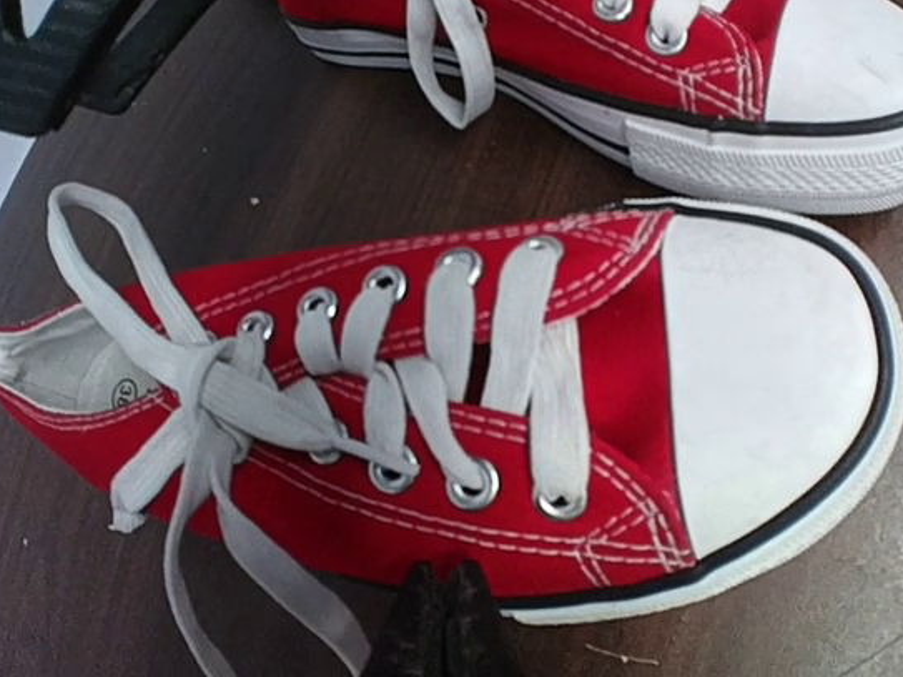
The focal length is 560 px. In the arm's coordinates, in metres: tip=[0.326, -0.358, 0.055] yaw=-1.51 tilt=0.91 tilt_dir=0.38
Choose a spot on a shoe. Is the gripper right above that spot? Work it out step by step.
Shoe: at (577, 406)
Spot straight below the gripper: (506, 570)
Gap right in the picture ≈ 0.026 m
Gap up in the picture ≈ 0.031 m
Picture right, in the arm's axes = (cos(yaw), sin(yaw)) = (cos(-1.51), sin(-1.51)) = (0.061, -0.998)
Picture up, in the arm's axes = (-sin(yaw), cos(yaw)) = (0.998, 0.061)
Move = gap right × picture right + gap up × picture up = 0.026 × (0.061, -0.998) + 0.031 × (0.998, 0.061) = (0.033, -0.024) m
Target = tip + move = (0.326, -0.358) + (0.033, -0.024) = (0.359, -0.382) m
Length of the move = √(0.033² + (-0.024)²) = 0.041 m
Lined up (within 0.02 m)? 0.041 ≥ 0.02, so no
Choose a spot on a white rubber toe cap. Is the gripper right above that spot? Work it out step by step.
White rubber toe cap: at (774, 348)
Spot straight below the gripper: (506, 570)
Gap right in the picture ≈ 0.061 m
Gap up in the picture ≈ 0.036 m
Picture right, in the arm's axes = (cos(yaw), sin(yaw)) = (cos(-1.51), sin(-1.51)) = (0.061, -0.998)
Picture up, in the arm's axes = (-sin(yaw), cos(yaw)) = (0.998, 0.061)
Move = gap right × picture right + gap up × picture up = 0.061 × (0.061, -0.998) + 0.036 × (0.998, 0.061) = (0.040, -0.059) m
Target = tip + move = (0.326, -0.358) + (0.040, -0.059) = (0.366, -0.417) m
Length of the move = √(0.040² + (-0.059)²) = 0.071 m
Lined up (within 0.02 m)? 0.071 ≥ 0.02, so no
